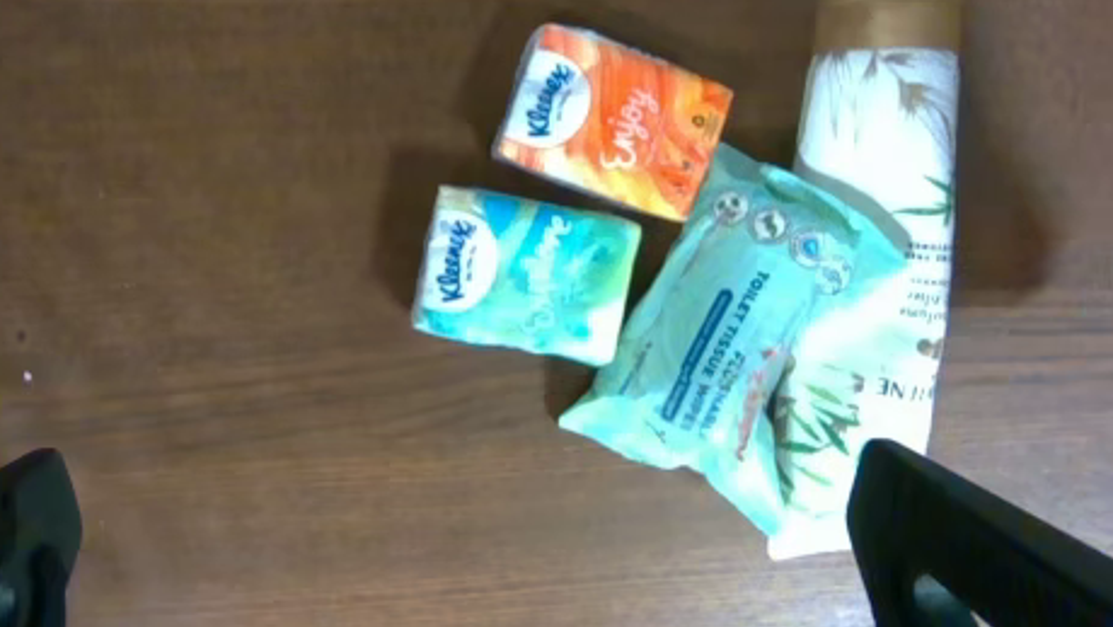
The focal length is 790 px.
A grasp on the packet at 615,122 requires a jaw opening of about 2.9 inches.
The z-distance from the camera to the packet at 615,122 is 11.1 inches.
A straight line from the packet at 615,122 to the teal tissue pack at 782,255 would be 2.9 inches long.
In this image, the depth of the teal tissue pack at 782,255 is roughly 10.7 inches.
